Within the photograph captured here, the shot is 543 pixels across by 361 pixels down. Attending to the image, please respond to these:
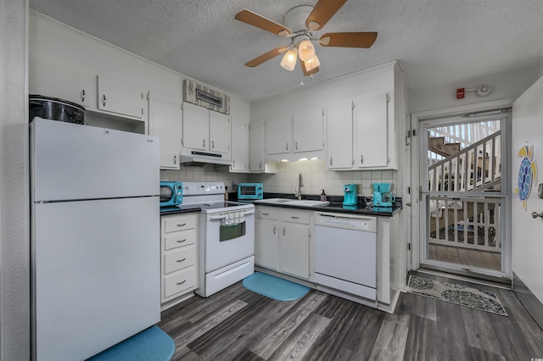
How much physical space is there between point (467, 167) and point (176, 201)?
3728 mm

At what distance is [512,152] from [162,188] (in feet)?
12.6

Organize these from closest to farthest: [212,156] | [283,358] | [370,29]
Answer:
[283,358]
[370,29]
[212,156]

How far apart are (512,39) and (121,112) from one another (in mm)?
3636

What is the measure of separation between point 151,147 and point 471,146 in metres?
3.83

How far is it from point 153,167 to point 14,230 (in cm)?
89

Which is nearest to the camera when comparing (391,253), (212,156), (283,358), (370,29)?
(283,358)

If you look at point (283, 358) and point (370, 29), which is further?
point (370, 29)

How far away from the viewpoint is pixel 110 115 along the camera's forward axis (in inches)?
86.6

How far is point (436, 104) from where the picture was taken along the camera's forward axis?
304 cm

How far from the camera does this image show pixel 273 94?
3.38 meters

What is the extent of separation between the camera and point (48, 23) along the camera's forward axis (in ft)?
5.95

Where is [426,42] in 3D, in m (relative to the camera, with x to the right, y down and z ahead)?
(1.40, -1.25, 2.08)

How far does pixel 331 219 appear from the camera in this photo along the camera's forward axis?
2.44m

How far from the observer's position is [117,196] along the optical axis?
172cm

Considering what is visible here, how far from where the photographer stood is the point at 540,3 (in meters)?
1.61

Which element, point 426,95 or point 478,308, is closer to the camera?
point 478,308

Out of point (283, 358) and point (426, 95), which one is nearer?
point (283, 358)

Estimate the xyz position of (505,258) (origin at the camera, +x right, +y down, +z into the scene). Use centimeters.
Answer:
(283, 94, 277)

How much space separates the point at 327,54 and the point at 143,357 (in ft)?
9.75

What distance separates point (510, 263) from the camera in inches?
108

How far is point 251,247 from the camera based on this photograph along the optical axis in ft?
9.63

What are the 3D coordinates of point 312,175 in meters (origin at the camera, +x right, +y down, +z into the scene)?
(0.60, -0.07, 3.35)
